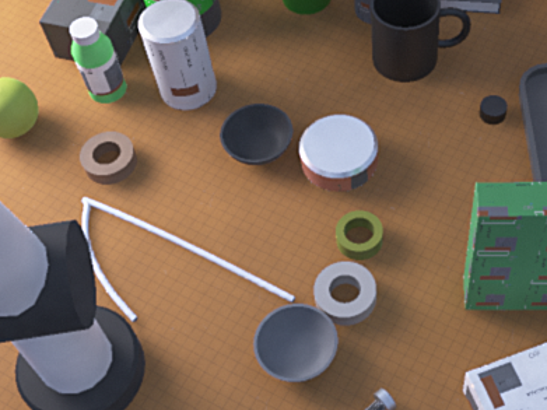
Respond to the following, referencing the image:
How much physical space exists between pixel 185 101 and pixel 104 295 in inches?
9.73

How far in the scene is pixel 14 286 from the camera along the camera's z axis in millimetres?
691

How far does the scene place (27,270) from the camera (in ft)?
2.278

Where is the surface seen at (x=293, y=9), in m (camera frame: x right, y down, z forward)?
(0.024, -0.244, 1.161)

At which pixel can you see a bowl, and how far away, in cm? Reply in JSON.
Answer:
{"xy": [256, 133], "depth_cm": 106.7}

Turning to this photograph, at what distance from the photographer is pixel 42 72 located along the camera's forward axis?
1158mm

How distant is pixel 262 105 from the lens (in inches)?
41.61

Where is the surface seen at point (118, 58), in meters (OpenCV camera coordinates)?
(-0.186, -0.177, 1.137)

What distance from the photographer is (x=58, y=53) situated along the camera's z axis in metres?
1.158

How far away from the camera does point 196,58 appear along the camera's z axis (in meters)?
1.035

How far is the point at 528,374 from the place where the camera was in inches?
32.85

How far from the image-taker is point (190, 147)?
3.514 feet

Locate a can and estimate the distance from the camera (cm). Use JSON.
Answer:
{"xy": [178, 53], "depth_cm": 101.6}
